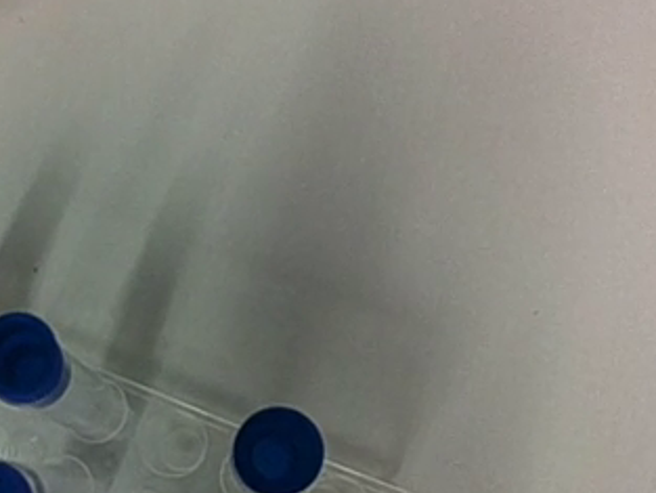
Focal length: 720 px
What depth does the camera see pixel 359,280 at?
That's 7.8 inches.
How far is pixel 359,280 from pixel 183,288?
I'd say 1.9 inches.
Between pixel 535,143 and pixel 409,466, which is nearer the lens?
The closer one is pixel 409,466.
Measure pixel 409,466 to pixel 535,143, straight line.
The distance is about 4.2 inches.
